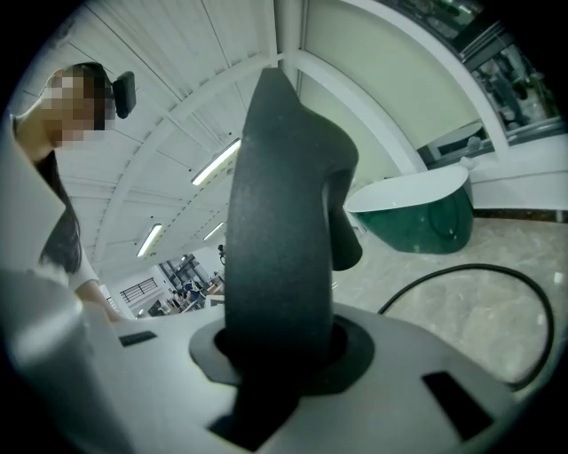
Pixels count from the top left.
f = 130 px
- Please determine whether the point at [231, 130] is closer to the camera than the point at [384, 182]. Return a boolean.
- false
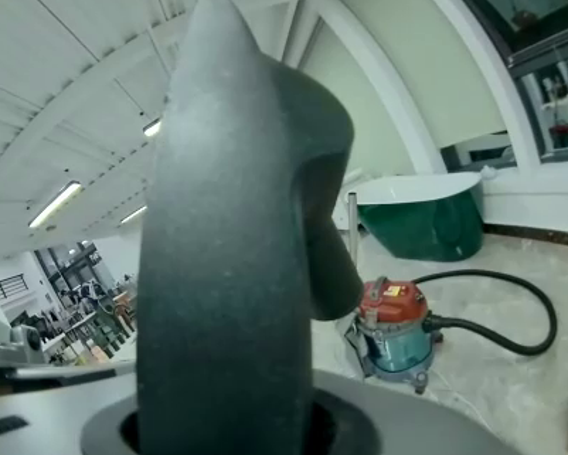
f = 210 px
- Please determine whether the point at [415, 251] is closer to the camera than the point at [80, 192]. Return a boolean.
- true
